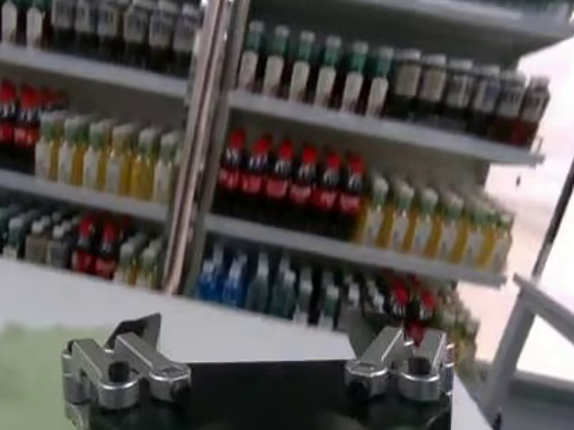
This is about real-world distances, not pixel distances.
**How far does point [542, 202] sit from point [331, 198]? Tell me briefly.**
Close to 0.92 m.

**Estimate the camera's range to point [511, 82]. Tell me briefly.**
Depth: 1.29 m.

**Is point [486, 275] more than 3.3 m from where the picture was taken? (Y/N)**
N

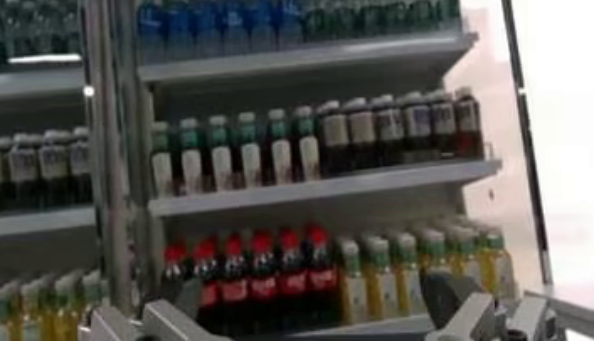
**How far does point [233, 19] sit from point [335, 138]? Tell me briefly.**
Close to 0.40 m.

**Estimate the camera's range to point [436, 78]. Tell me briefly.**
Depth: 1.76 m.

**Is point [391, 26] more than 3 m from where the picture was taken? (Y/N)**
N

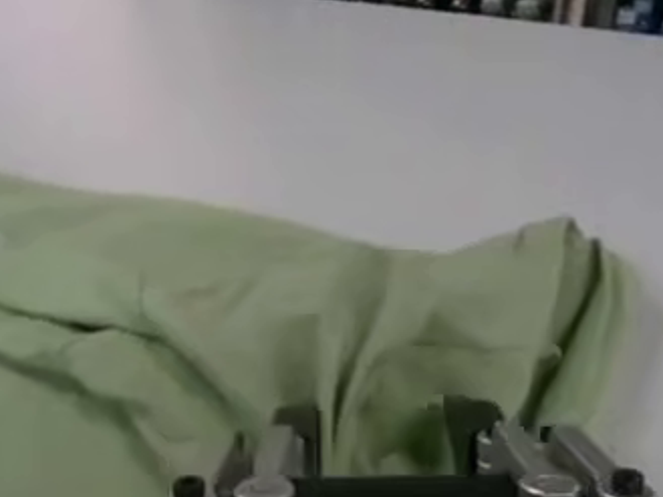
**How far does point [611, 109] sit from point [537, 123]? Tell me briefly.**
Close to 0.06 m.

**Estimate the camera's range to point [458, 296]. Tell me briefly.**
Depth: 0.29 m.

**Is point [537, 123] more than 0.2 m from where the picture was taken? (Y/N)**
Y

